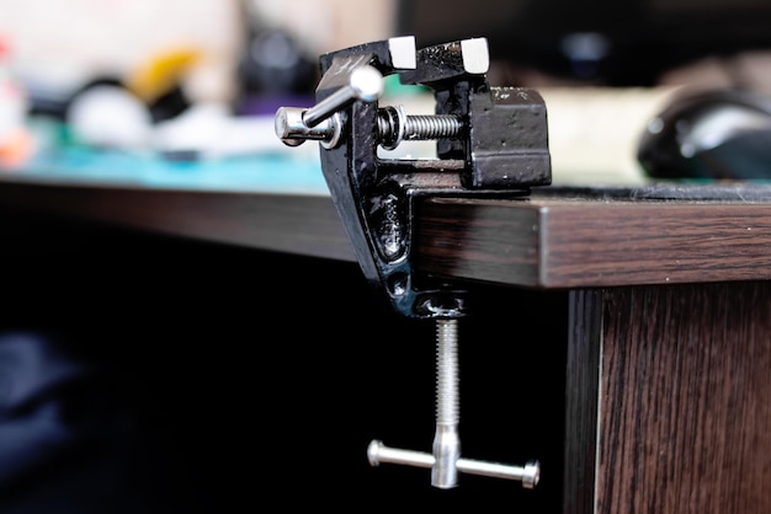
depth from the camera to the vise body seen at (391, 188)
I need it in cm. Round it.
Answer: 40cm
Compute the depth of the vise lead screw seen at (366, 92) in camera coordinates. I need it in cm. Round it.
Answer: 36cm
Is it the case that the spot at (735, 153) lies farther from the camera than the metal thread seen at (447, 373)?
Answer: Yep
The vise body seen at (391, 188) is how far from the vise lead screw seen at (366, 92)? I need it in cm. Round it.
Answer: 5cm
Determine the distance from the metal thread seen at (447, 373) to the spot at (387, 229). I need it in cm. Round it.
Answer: 5cm
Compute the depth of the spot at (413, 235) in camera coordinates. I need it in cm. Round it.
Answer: 40cm
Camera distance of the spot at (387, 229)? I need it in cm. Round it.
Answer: 41cm
